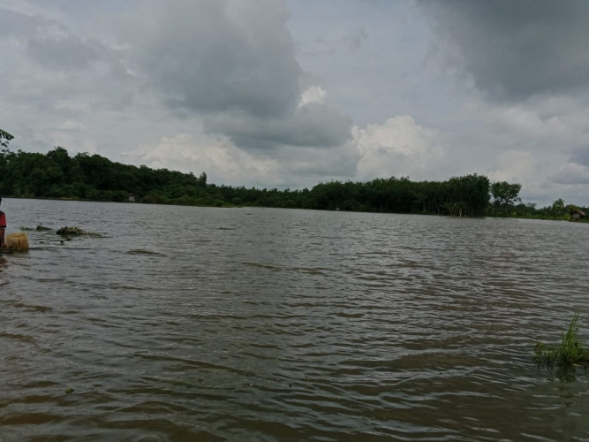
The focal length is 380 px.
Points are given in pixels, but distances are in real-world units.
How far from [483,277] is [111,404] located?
17557 millimetres

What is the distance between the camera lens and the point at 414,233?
47708mm

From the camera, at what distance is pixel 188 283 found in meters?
14.0

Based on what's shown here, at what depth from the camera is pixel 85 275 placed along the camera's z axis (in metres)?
14.3

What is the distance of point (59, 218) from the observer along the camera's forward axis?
45.2 m

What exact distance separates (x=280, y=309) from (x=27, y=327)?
6.09m

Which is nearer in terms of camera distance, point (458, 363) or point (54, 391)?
point (54, 391)

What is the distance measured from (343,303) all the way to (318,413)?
6.80m

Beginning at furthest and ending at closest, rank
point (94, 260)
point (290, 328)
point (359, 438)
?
point (94, 260)
point (290, 328)
point (359, 438)

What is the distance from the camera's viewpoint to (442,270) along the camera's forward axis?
1979 cm

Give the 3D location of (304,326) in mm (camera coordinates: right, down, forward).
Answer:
(245, 2662, 9562)

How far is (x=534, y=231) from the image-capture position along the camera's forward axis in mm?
63952

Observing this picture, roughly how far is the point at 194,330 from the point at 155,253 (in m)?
13.5

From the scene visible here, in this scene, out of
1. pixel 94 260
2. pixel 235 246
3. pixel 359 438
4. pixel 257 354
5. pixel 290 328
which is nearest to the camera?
pixel 359 438

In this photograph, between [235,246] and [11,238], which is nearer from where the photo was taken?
[11,238]

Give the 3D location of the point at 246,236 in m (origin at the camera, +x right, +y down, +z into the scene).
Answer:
(-4.25, 1.40, 33.86)

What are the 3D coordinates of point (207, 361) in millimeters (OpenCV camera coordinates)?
(-1597, 2603, 7005)

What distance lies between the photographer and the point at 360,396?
5982 millimetres

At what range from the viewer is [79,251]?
20334 millimetres

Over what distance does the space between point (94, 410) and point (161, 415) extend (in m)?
0.93

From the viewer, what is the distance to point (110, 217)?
52662mm

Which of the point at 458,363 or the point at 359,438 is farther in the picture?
the point at 458,363

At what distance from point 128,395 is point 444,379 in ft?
17.5
